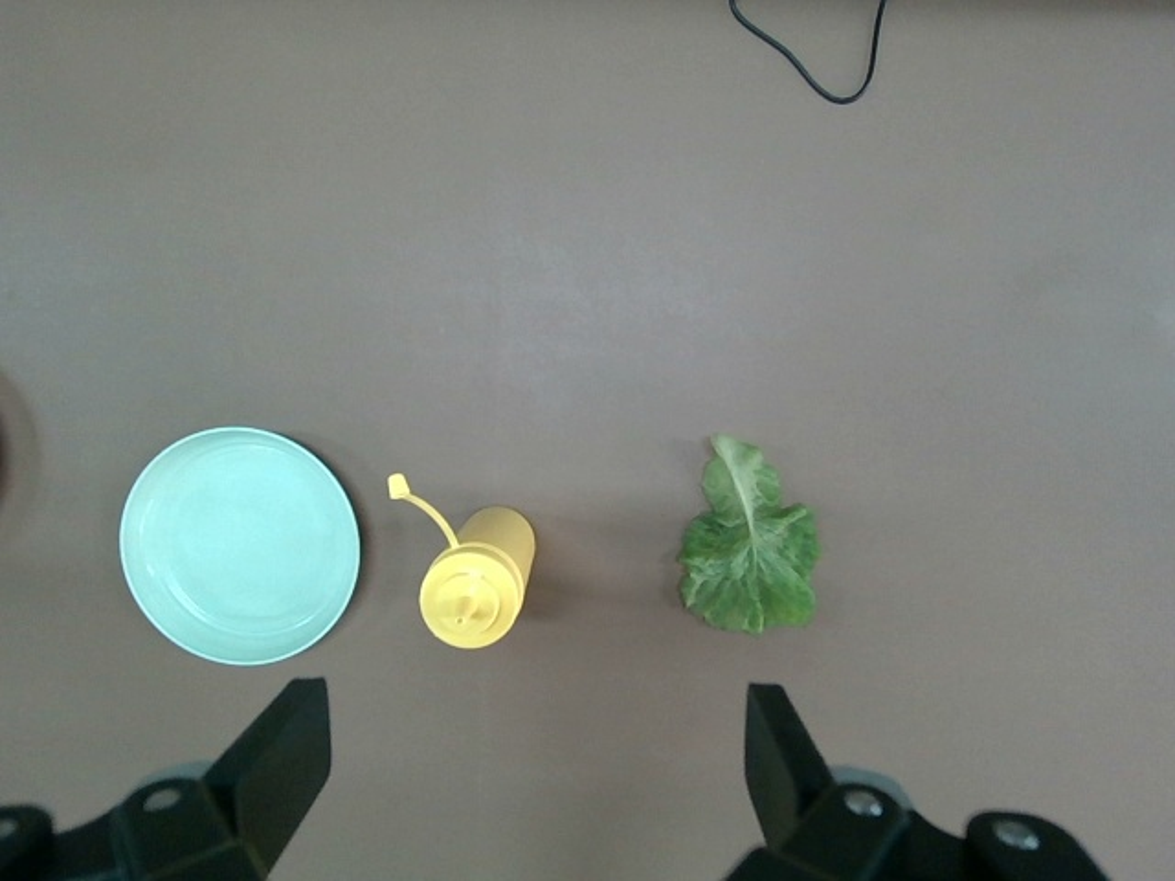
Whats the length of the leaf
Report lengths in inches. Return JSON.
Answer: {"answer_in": 6.1}
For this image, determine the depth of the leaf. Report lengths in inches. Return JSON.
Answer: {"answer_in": 22.9}
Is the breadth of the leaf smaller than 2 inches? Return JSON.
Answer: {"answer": false}
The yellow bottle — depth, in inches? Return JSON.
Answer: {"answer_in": 17.0}
